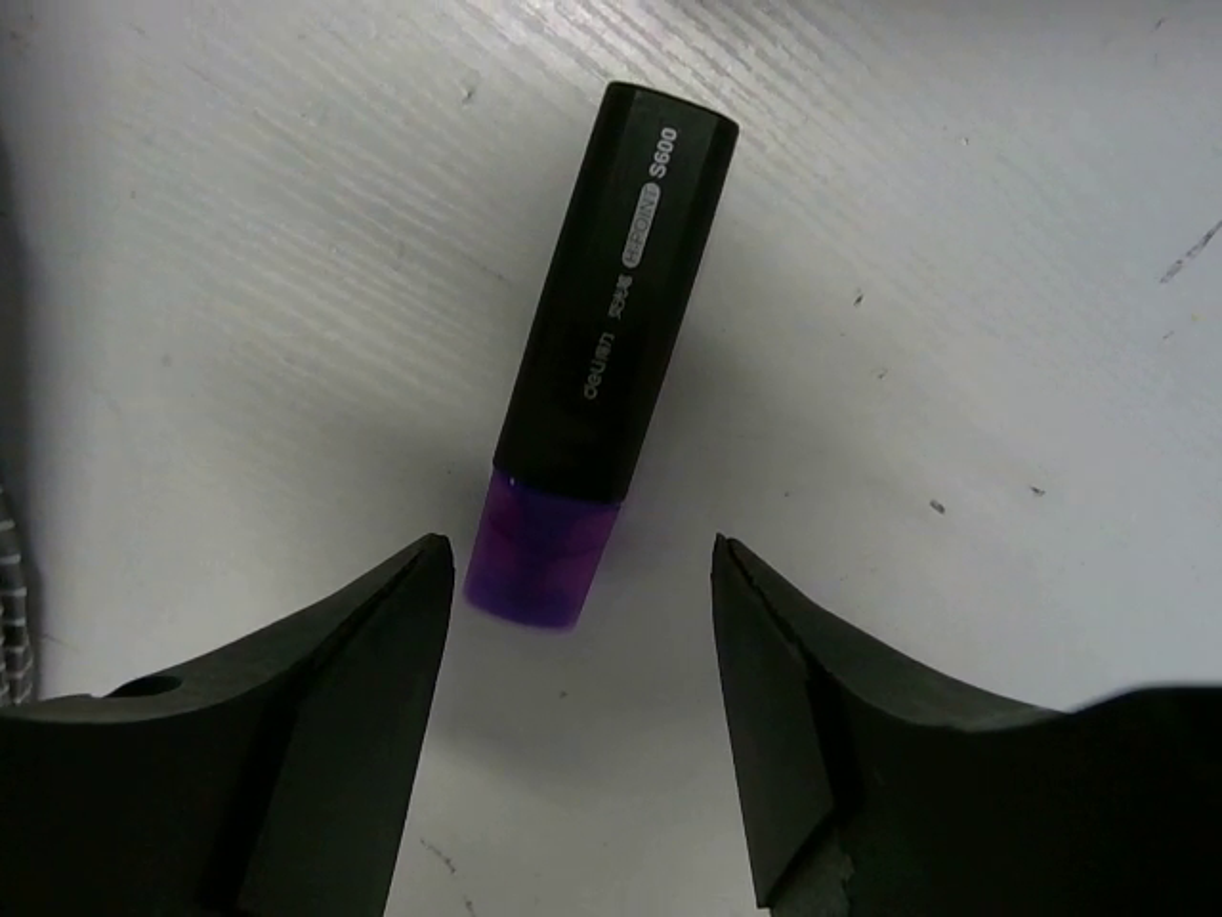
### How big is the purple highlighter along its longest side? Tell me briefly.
That's around 0.103 metres.

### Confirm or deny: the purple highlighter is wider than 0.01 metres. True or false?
True.

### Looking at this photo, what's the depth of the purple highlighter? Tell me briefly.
Looks like 0.131 metres.

